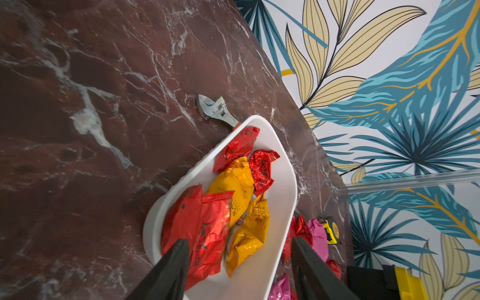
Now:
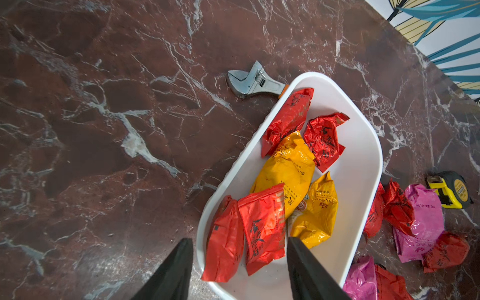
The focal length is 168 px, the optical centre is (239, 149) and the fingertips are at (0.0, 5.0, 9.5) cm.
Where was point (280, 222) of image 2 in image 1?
[225, 229]
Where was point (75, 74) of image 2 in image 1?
[38, 27]
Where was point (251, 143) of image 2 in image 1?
[209, 156]
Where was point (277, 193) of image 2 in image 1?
[227, 200]
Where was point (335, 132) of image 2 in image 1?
[269, 165]
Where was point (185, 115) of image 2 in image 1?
[152, 114]
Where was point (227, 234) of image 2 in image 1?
[190, 216]
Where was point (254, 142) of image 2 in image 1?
[211, 156]
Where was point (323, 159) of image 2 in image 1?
[259, 186]
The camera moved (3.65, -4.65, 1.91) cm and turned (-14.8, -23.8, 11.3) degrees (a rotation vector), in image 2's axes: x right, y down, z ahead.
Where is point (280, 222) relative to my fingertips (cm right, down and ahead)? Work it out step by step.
Match in image 1: (225, 229)
Lens distortion: small
Corrected for the turn = (225, 229) rotated by (14.8, 23.8, -11.3) degrees = (307, 178)
Parallax in y = 178 - 222 = -44 px
Pixels from centre = 178 - 149 = 29 px
Depth = (focal length · move down - pixels from centre · move ahead) / parallax = (168 · (-4.65) - 29 · 1.91) / (-44) = (-781.2 - 55.39) / (-44) = -836.59 / (-44) = 19.0 cm
Right of the camera ≈ 4.7 cm
Down from the camera ≈ 7.7 cm
Offset = (right, down, depth) - fingertips = (4.7, 7.7, 19.0) - (0.0, 5.0, 9.5) = (4.7, 2.7, 9.5) cm
If I closed now, would that point be between the fingertips? no
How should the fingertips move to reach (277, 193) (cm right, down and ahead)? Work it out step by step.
Match in image 1: (227, 200)
Lens distortion: small
Corrected for the turn = (227, 200) rotated by (14.8, 23.8, -11.3) degrees = (305, 151)
Parallax in y = 151 - 193 = -42 px
Pixels from centre = 151 - 149 = 2 px
Depth = (focal length · move down - pixels from centre · move ahead) / parallax = (168 · (-4.65) - 2 · 1.91) / (-42) = (-781.2 - 3.82) / (-42) = -785.02 / (-42) = 18.7 cm
Right of the camera ≈ 4.2 cm
Down from the camera ≈ 4.6 cm
Offset = (right, down, depth) - fingertips = (4.2, 4.6, 18.7) - (0.0, 5.0, 9.5) = (4.2, -0.4, 9.2) cm
If I closed now, would that point be between the fingertips? no
